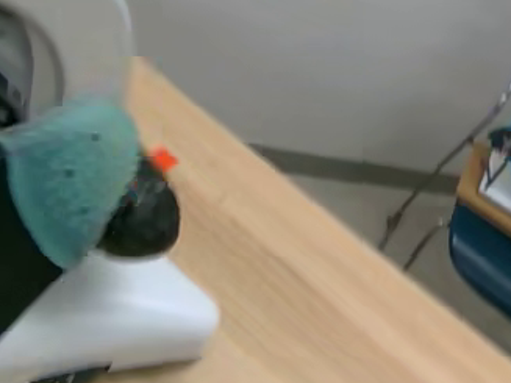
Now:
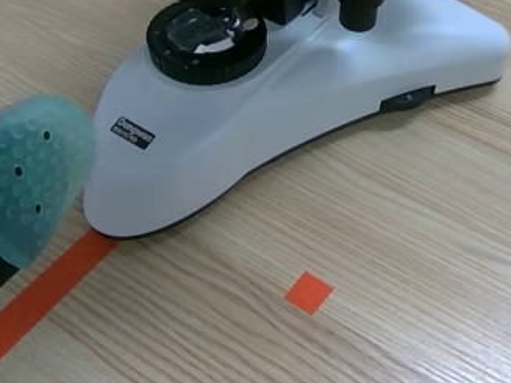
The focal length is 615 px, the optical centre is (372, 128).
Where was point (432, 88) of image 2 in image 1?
[105, 367]
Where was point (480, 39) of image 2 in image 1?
[180, 317]
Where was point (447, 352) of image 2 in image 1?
out of view
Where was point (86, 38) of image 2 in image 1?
out of view
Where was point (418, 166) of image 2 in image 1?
out of view
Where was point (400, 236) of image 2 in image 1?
out of view
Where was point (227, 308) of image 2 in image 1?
out of view
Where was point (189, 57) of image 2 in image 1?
out of view
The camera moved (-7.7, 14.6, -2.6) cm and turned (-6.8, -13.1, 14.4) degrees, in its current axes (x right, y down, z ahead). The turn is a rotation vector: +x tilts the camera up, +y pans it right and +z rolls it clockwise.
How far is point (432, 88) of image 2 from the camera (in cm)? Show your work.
In image 1: (105, 367)
Lens distortion: small
Without the rotation = (105, 367) rotated by (6.8, 13.1, -14.4) degrees = (317, 312)
Parallax in y = 312 - 88 = 224 px
Pixels from centre = 312 - 128 = 184 px
Depth = (focal length * move down - pixels from centre * move ahead) / parallax = (615 * 14.6 - 184 * (-2.6)) / 224 = (8979 - (-478.4)) / 224 = 9457.4 / 224 = 42.2 cm
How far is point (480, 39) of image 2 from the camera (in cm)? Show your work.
In image 1: (180, 317)
Lens distortion: small
Without the rotation = (180, 317) rotated by (6.8, 13.1, -14.4) degrees = (369, 257)
Parallax in y = 257 - 39 = 218 px
Pixels from centre = 257 - 128 = 129 px
Depth = (focal length * move down - pixels from centre * move ahead) / parallax = (615 * 14.6 - 129 * (-2.6)) / 218 = (8979 - (-335.4)) / 218 = 9314.4 / 218 = 42.7 cm
